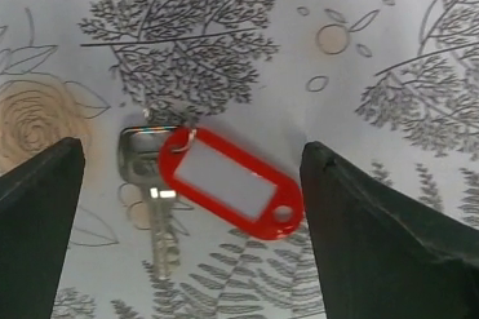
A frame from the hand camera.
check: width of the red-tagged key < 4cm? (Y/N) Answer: Y.
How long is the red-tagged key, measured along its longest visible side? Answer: The longest side of the red-tagged key is approximately 4.9cm.
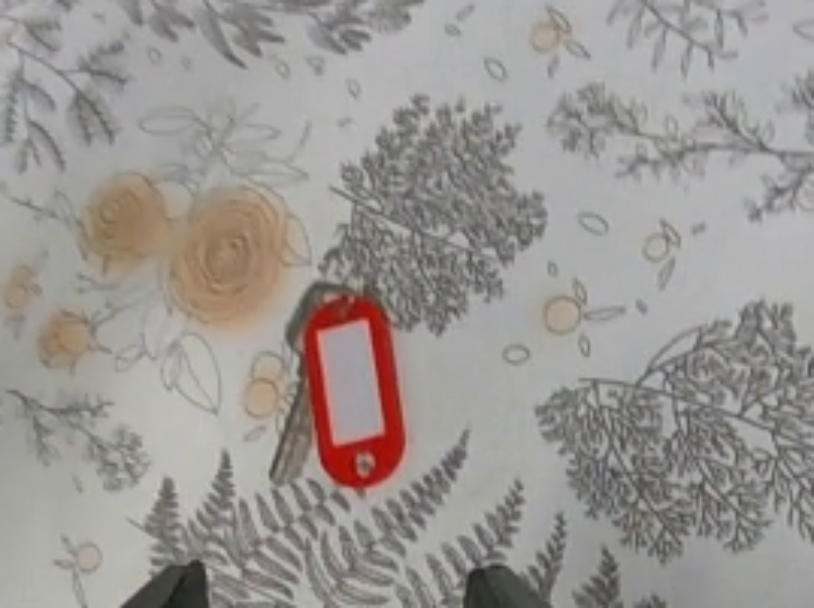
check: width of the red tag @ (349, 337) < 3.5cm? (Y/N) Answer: Y.
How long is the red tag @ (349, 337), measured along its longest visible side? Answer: The longest side of the red tag @ (349, 337) is approximately 4.8cm.
